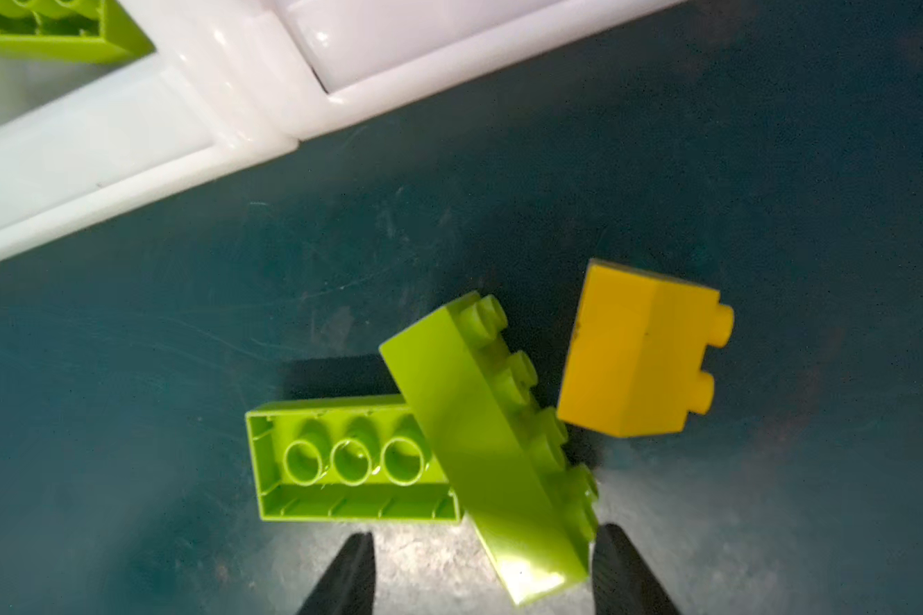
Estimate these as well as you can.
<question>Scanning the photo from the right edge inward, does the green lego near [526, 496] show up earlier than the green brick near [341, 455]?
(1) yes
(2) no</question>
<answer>(1)</answer>
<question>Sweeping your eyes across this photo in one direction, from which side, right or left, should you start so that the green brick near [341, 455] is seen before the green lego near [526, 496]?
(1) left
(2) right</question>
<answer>(1)</answer>
